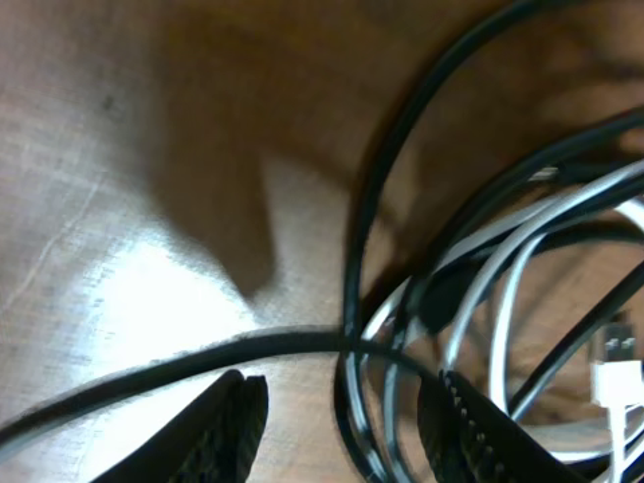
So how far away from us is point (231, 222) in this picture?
Maybe 10.1cm.
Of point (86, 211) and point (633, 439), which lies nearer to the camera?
Point (86, 211) is closer.
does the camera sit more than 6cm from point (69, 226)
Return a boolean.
true
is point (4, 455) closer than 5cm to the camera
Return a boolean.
false
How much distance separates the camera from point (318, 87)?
Estimated at 9.1cm.
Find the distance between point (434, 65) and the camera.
Roughly 9.2cm.
